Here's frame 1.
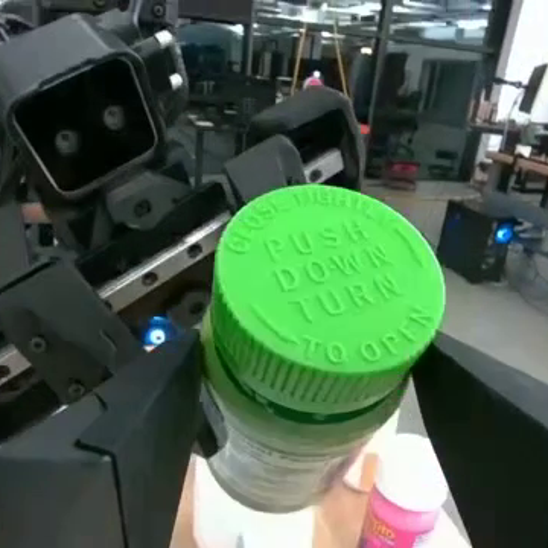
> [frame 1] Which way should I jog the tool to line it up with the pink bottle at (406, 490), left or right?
right
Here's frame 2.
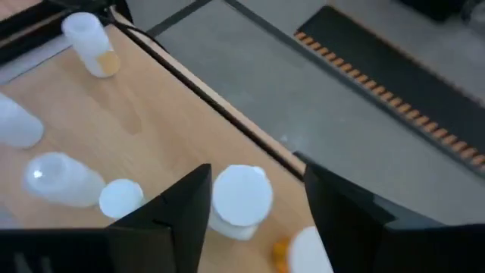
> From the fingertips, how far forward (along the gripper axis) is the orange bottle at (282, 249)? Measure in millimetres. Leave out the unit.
70
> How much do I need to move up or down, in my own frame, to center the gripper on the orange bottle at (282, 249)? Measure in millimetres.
down: 111
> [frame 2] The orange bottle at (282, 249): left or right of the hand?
right
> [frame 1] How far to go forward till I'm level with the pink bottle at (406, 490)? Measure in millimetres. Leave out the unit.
101
